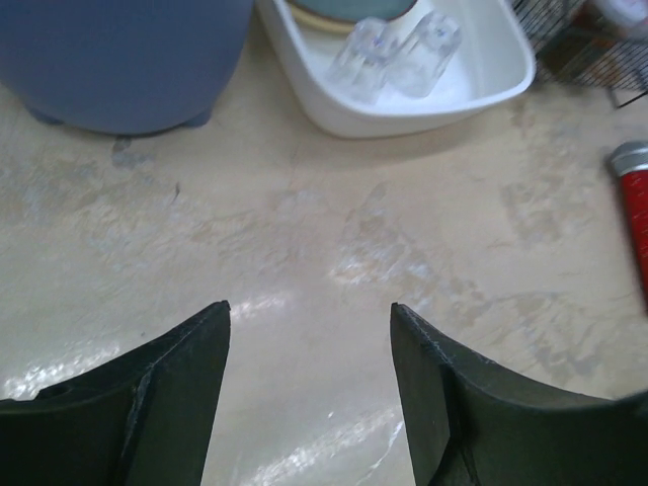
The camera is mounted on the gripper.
(1) I'd like the distance from the camera to the spot at pixel 378,279. [centimeters] Roughly is fine. Return JSON.
Solution: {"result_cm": 37}
(2) Tell me how far it is between the spot at pixel 421,198 and the spot at pixel 378,279. [centimeters] Roughly is fine. Return JSON.
Solution: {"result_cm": 11}
(3) Out of the spot at pixel 421,198 and the spot at pixel 339,357, which is closer in? Return JSON.
Solution: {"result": "spot at pixel 339,357"}
(4) which is deeper the spot at pixel 272,438 or the spot at pixel 489,193
Return JSON.
Solution: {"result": "spot at pixel 489,193"}
(5) What's the depth to the spot at pixel 28,175 in centimeters? Roughly is fine. Return JSON.
Solution: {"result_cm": 31}
(6) From the camera, how far is the spot at pixel 55,71 in centimeters? Roughly is fine. Return JSON.
Solution: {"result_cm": 24}
(7) Give an estimate of the distance between the spot at pixel 489,193 and the spot at pixel 55,71. [centimeters] Roughly is fine. Return JSON.
Solution: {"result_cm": 41}
